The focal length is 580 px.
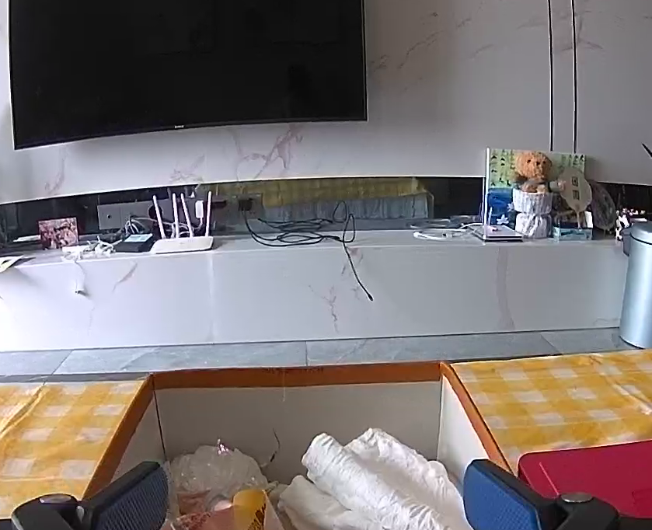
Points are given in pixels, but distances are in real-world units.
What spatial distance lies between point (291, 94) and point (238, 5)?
0.33 metres

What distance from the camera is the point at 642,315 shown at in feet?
5.40

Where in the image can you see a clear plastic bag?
(214, 466)

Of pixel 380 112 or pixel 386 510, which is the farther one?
pixel 380 112

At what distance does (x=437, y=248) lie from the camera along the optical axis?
173.9 centimetres

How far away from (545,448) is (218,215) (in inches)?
62.81

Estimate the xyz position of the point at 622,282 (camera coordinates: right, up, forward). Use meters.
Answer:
(1.015, -0.037, 1.810)

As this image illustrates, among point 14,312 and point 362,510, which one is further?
point 14,312

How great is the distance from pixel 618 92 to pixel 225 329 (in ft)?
5.32

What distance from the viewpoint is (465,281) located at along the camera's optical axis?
1.77 meters

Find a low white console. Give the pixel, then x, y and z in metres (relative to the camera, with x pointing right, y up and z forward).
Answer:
[234, 295], at (-0.275, -0.090, 1.734)

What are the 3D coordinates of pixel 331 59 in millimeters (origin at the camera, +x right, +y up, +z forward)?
(19, 636, 1721)

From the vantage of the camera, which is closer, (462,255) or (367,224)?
(462,255)

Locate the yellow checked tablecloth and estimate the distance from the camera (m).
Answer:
(645,396), 0.550 m

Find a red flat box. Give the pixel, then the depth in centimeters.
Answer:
(645, 482), 24.0 centimeters

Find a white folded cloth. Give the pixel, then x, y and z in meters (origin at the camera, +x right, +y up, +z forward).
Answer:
(373, 505), at (0.026, -0.128, 0.292)

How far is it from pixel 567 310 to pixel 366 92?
0.95m

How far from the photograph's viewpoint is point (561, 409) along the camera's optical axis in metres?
0.54

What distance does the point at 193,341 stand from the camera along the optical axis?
1.75m

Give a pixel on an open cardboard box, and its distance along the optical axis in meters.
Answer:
[296, 378], 0.383 meters

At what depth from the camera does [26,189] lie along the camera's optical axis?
185.8 cm

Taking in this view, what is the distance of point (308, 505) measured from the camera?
0.33 meters

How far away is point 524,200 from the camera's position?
1846mm
